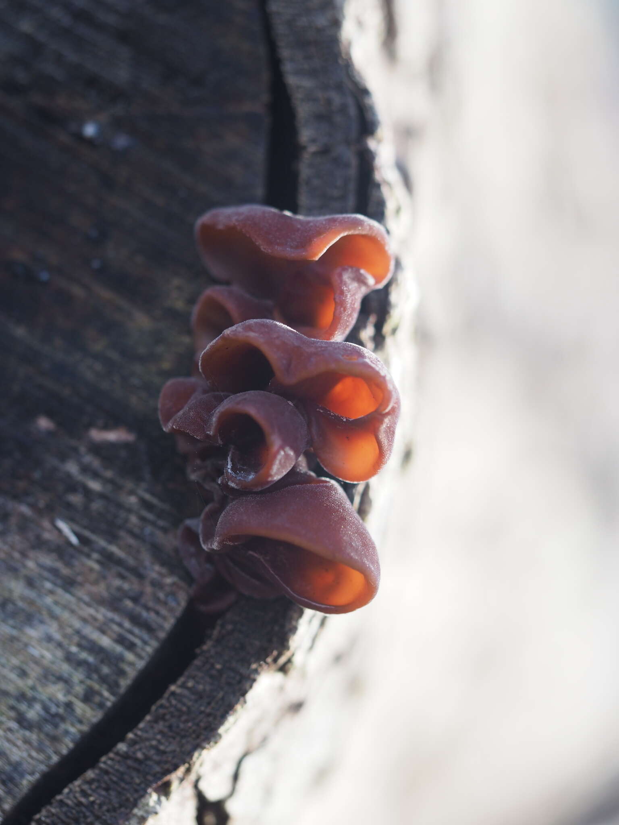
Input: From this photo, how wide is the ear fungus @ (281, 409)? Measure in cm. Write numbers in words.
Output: Four centimetres
